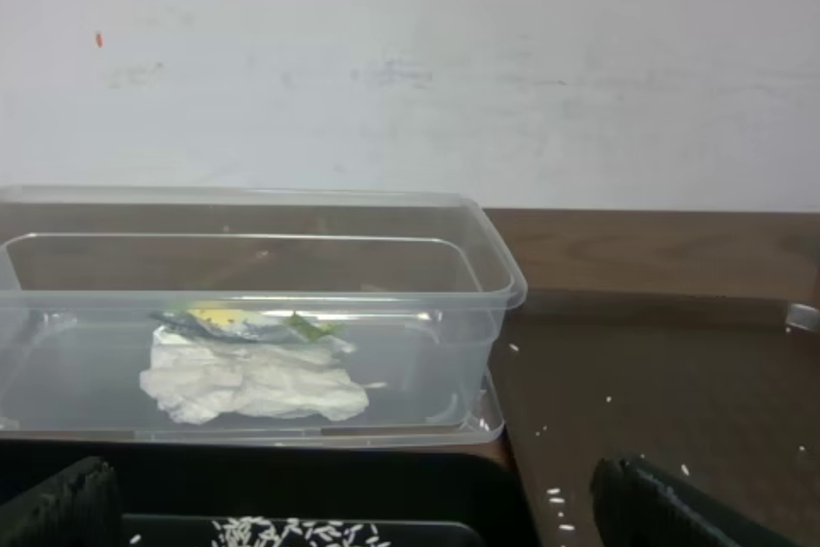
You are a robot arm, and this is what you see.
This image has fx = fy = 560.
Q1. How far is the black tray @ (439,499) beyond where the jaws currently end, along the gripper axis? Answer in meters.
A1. 0.130 meters

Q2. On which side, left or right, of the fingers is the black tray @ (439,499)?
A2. Right

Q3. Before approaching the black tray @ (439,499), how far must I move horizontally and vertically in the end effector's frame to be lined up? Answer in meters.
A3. Right: 0.043 meters, down: 0.143 meters

